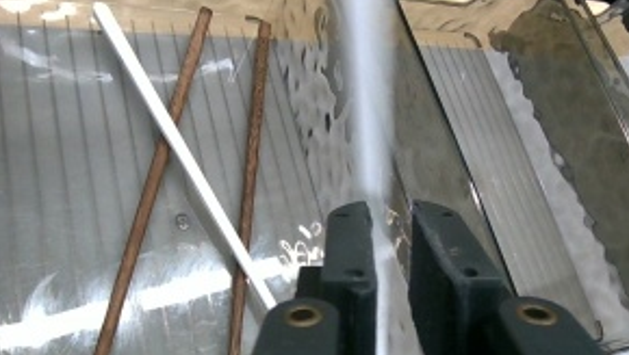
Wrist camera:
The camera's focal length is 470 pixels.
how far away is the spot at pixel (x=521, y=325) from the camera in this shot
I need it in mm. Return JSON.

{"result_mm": 64}

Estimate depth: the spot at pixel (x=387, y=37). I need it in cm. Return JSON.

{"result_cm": 25.2}

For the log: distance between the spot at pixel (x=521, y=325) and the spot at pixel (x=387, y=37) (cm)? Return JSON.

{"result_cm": 21.1}

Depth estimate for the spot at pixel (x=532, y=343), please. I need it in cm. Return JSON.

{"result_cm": 6.0}

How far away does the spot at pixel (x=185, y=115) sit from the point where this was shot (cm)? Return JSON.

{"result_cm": 25.4}

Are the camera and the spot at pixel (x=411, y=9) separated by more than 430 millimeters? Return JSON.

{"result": false}

